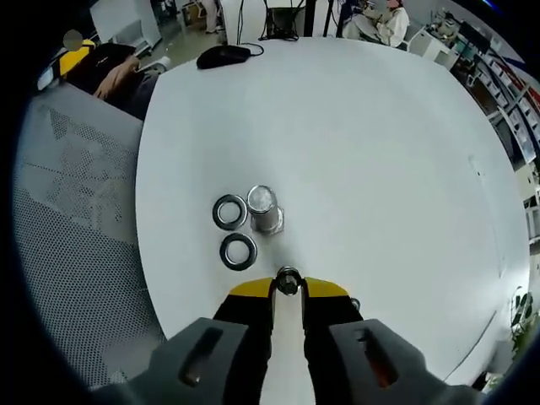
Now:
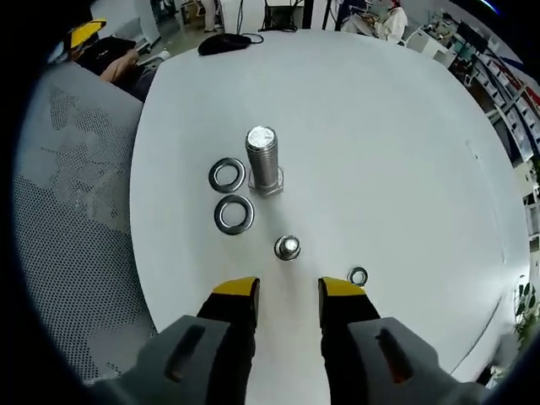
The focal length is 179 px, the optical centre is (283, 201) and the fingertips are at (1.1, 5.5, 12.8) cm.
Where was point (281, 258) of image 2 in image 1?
[282, 291]
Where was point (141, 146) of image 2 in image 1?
[143, 170]
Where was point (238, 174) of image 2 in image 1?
[241, 212]
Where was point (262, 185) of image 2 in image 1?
[264, 227]
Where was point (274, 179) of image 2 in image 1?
[275, 222]
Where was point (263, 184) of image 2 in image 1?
[265, 227]
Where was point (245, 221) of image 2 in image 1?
[248, 259]
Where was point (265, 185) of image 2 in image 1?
[266, 227]
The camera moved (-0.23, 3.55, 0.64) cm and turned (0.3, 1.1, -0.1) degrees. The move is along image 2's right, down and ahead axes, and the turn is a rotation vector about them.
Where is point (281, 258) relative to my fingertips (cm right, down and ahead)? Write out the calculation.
In image 1: (282, 291)
Lens distortion: too large to triangulate
Depth by eye ≈ 13.8 cm
Right of the camera ≈ -0.2 cm
Down from the camera ≈ 4.6 cm
Offset = (right, down, depth) - fingertips = (-0.2, 4.6, 13.8) - (1.1, 5.5, 12.8) = (-1.3, -0.9, 1.0) cm
Would the fingertips close on that exact spot? maybe
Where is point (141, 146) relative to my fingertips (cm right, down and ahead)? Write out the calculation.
In image 1: (143, 170)
Lens distortion: too large to triangulate
Depth by eye ≈ 17.2 cm
Right of the camera ≈ -18.8 cm
Down from the camera ≈ -7.3 cm
Offset = (right, down, depth) - fingertips = (-18.8, -7.3, 17.2) - (1.1, 5.5, 12.8) = (-19.9, -12.8, 4.4) cm
Would the fingertips close on that exact spot? no
